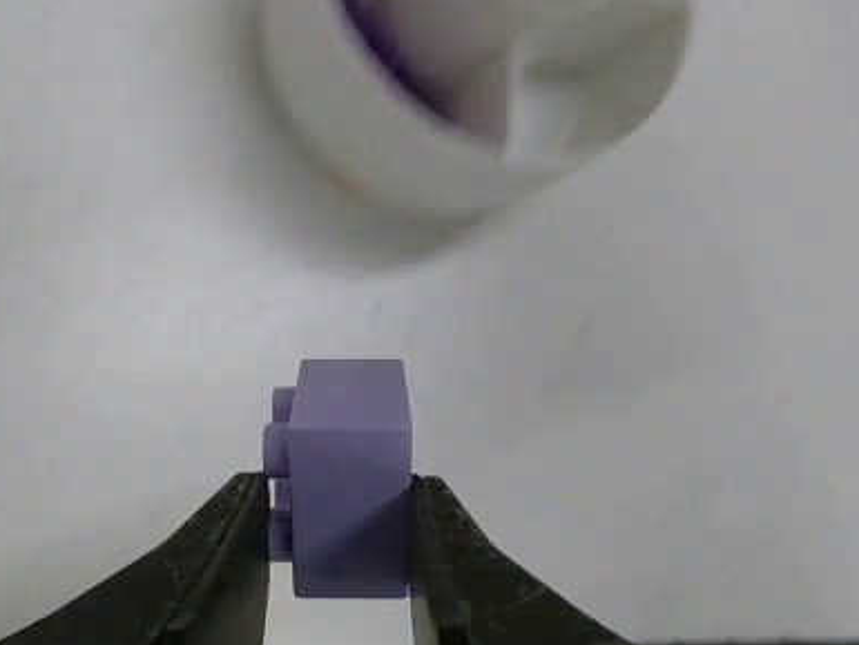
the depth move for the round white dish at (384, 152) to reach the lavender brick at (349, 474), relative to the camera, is closer
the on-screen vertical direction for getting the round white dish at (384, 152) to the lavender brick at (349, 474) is down
